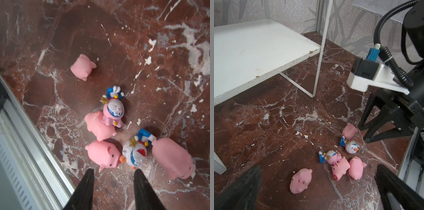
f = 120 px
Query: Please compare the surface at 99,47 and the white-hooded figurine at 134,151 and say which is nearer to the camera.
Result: white-hooded figurine at 134,151
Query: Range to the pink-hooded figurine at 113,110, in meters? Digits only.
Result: 0.158
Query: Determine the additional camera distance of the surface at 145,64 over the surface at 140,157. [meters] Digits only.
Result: 0.030
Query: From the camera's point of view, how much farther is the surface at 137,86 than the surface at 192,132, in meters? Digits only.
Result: 0.034
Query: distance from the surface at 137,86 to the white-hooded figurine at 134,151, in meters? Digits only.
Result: 0.083
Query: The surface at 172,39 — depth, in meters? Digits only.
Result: 0.156
